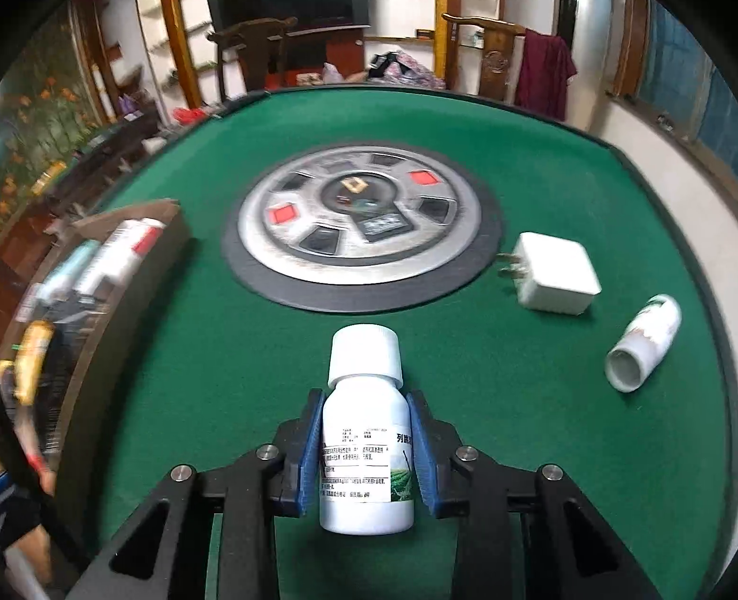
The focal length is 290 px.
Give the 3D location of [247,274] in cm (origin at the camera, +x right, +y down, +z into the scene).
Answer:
(-7.9, -1.7, 17.9)

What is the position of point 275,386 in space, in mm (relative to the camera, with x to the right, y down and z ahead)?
(-46, 42, 135)

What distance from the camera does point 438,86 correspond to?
1407 mm

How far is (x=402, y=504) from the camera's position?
0.08 meters

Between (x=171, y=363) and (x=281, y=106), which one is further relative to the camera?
(x=281, y=106)

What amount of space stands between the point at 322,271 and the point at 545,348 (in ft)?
0.46

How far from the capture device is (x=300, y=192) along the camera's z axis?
0.23 m

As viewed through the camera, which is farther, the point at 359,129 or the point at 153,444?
the point at 359,129

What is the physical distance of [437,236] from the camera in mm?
193

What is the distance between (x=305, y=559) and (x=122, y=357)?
0.535ft

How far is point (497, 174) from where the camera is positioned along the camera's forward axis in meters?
0.25

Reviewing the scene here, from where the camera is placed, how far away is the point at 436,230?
196 millimetres

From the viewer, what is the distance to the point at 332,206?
21.6cm

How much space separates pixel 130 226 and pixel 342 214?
0.602 feet

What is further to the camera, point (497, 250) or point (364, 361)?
point (497, 250)

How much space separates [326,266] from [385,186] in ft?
0.33

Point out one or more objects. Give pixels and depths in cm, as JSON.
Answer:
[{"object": "smooth white plastic bottle", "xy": [366, 450], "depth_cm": 8.7}, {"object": "green felt table", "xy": [509, 397], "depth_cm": 12.7}]

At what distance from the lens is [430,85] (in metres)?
1.37
